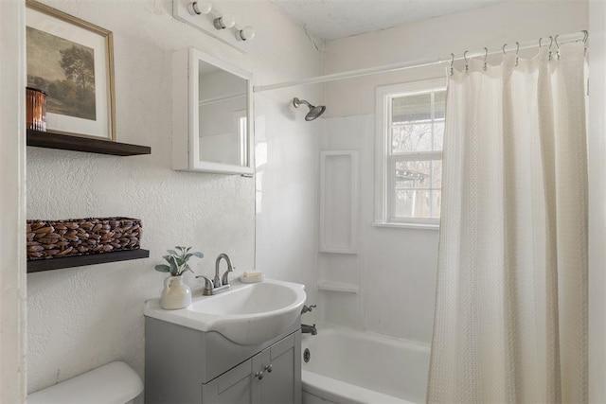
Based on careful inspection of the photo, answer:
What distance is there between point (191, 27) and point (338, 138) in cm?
143

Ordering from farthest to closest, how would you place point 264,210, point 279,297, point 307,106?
point 307,106
point 264,210
point 279,297

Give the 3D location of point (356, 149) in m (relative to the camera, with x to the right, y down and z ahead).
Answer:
(0.41, -0.40, 2.71)

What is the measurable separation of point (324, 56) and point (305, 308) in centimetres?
199

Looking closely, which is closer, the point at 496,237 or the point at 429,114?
the point at 496,237

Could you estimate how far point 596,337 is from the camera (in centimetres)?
78

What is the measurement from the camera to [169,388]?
1334 mm

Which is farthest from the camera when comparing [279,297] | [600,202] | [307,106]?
[307,106]

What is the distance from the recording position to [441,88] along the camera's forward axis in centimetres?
244

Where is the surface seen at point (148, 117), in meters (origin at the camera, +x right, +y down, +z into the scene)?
(-0.65, -0.35, 1.46)

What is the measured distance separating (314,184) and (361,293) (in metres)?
0.92

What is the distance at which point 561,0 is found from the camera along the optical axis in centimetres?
212

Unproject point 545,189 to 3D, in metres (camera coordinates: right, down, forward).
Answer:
(0.99, -0.05, 1.42)

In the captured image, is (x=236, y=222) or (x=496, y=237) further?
(x=236, y=222)

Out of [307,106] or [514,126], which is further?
[307,106]

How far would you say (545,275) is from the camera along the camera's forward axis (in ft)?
4.61

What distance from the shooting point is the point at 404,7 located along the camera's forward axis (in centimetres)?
233

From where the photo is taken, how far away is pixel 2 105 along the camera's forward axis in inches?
10.5

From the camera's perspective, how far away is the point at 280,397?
1654 millimetres

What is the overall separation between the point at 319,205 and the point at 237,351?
5.23 ft

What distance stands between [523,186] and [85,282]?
1.76 metres

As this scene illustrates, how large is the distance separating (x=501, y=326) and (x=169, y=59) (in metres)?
1.83

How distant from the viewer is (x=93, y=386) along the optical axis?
1.16 meters
